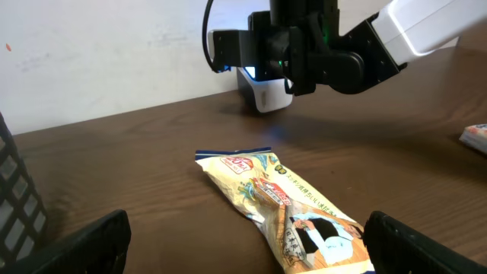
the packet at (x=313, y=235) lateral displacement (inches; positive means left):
-2.2
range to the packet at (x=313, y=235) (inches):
8.0
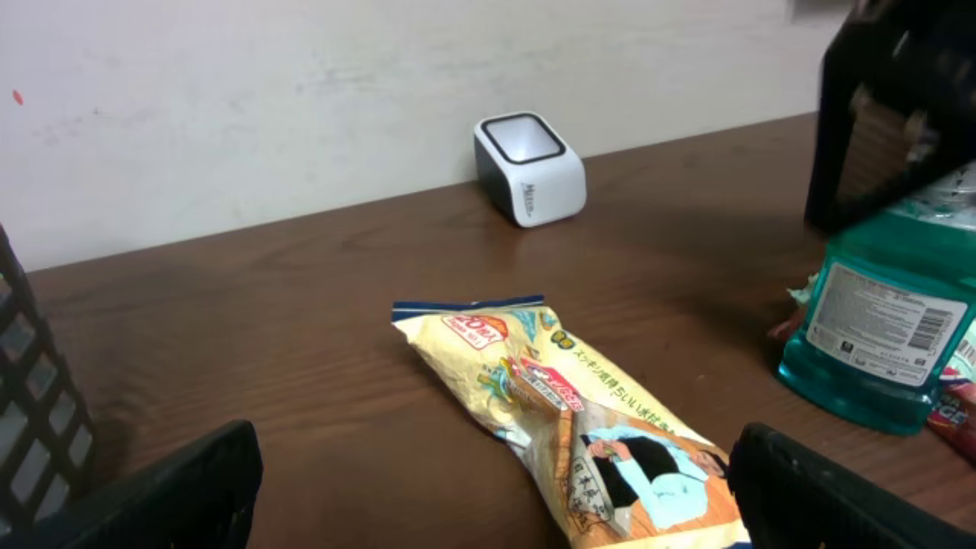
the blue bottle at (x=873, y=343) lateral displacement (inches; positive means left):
-8.0
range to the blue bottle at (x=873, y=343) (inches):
10.3
